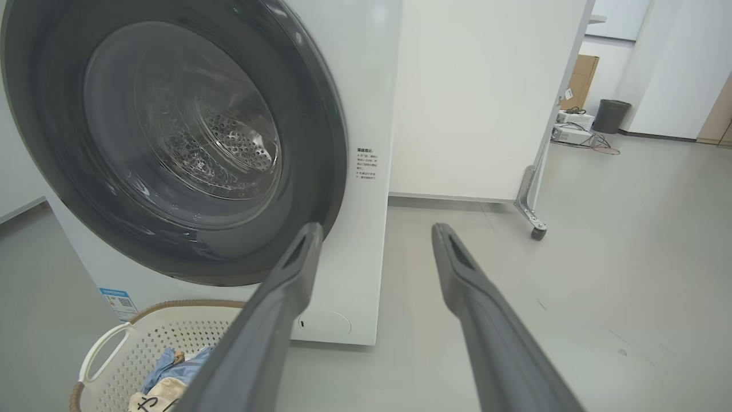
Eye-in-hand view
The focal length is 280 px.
What's the distance to the spot at (x=115, y=252) from the camera position (cm)? Round it.
=> 50 centimetres
What's the distance to the door at (x=56, y=189) from the camera position (cm)? Round it.
=> 41 centimetres
What's the distance to the spot at (x=350, y=377) from the camera position (cm)? Round it.
=> 58 centimetres
What's the distance to the spot at (x=266, y=147) from the camera position (cm)? Round it.
=> 42 centimetres
What's the distance to the spot at (x=441, y=163) from the camera position (cm)? Round it.
=> 108 centimetres
